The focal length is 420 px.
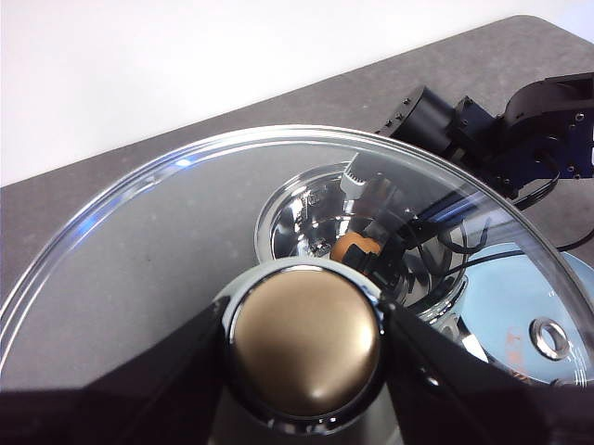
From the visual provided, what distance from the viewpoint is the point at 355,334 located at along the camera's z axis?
10.5 centimetres

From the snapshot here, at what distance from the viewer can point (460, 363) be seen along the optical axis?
8.7 centimetres

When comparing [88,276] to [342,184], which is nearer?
[88,276]

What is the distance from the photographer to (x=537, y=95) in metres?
0.35

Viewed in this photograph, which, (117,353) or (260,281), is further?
(117,353)

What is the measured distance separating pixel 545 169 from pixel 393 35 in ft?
2.39

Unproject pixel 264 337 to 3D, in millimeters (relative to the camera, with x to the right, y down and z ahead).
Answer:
(-10, 29, 105)

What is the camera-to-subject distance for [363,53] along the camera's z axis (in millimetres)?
965

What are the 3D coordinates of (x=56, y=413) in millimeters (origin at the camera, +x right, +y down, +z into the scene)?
(-31, 24, 54)

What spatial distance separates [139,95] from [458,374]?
2.599ft

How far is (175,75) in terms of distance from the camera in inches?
30.27

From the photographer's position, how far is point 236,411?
4.42 inches

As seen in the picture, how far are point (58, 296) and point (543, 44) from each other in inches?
45.92

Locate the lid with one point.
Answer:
[167,241]

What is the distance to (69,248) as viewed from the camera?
179 millimetres

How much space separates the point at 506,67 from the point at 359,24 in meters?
0.34

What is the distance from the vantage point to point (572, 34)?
40.70 inches

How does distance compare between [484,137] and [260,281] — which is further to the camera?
[484,137]
